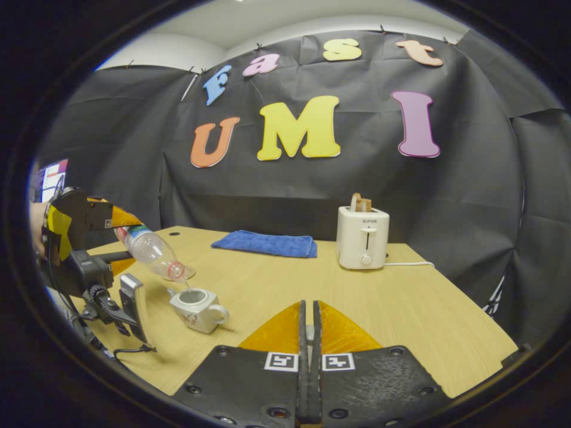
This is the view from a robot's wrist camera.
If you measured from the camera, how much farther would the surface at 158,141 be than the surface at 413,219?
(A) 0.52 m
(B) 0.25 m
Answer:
(A) 0.52 m
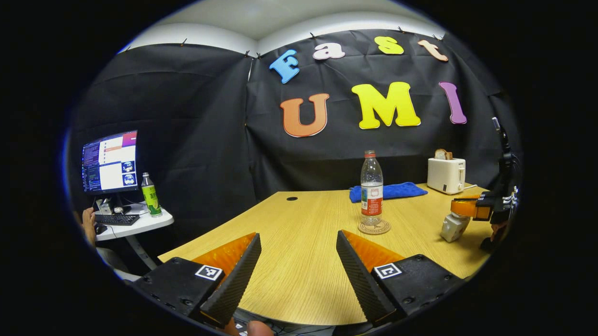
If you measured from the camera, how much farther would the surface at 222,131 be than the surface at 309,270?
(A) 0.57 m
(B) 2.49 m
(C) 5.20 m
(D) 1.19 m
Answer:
(A) 0.57 m
